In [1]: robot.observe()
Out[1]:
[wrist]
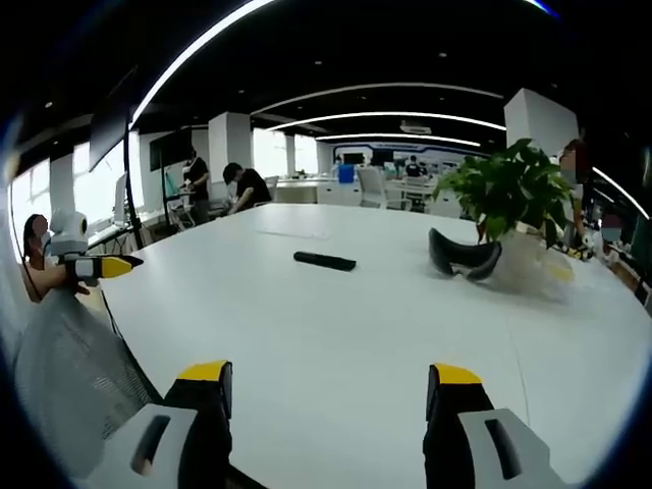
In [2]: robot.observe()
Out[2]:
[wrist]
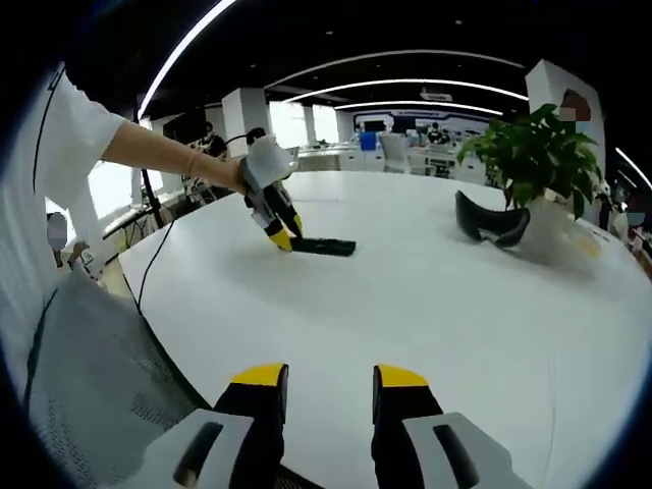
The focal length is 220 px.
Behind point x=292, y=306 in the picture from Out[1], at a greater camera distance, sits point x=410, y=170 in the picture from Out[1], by 460.1 cm.
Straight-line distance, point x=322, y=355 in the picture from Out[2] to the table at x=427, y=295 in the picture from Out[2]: 15.3 cm.
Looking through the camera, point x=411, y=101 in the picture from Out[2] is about 440.9 cm away.
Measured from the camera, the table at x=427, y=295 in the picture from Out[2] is 25.3 cm away.
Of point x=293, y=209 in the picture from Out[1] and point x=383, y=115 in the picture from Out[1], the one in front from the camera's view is point x=293, y=209 in the picture from Out[1].
